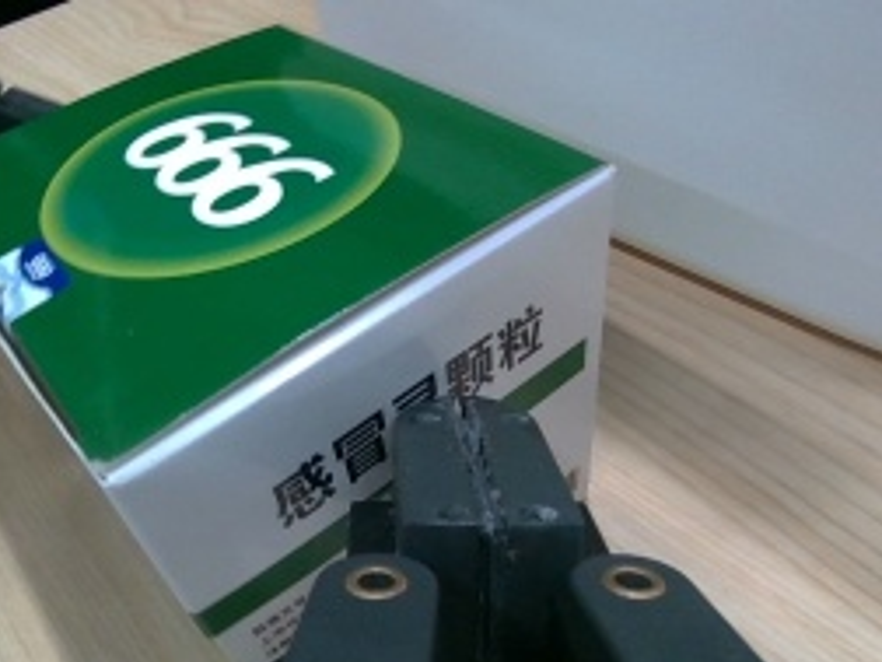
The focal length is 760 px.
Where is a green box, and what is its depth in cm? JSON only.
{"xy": [271, 246], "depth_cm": 10.4}
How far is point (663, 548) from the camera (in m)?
0.145
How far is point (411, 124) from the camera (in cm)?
10.1
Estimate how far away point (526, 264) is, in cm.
9.7
